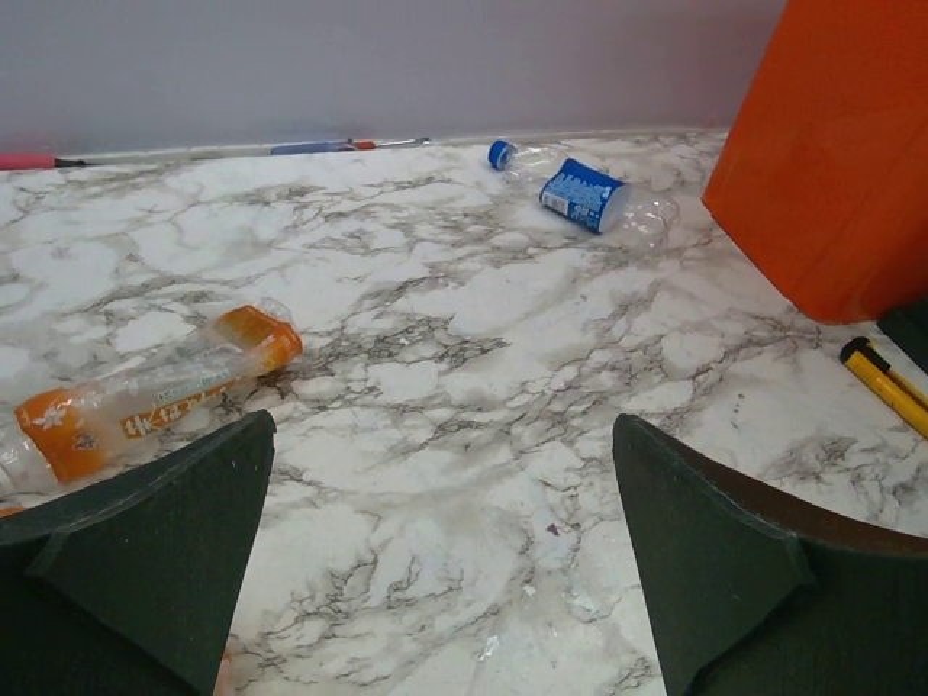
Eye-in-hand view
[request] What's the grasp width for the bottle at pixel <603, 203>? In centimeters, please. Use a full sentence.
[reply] The physical width of the bottle at pixel <603, 203> comes out to 5.9 centimeters.
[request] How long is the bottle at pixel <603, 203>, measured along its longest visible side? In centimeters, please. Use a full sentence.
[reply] The physical length of the bottle at pixel <603, 203> comes to roughly 22.3 centimeters.
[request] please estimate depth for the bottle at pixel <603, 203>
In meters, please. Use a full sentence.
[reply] In this image, the depth of the bottle at pixel <603, 203> is roughly 0.592 meters.
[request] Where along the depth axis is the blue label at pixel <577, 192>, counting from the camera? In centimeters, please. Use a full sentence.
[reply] Relative to the camera, the blue label at pixel <577, 192> sits at a depth of 60.7 centimeters.
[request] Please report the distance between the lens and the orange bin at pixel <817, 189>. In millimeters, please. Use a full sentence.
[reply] Along the camera's viewing axis, the orange bin at pixel <817, 189> is 541 millimeters out.
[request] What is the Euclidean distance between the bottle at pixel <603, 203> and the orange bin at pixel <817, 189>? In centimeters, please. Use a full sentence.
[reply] The distance of the bottle at pixel <603, 203> from the orange bin at pixel <817, 189> is about 20.1 centimeters.
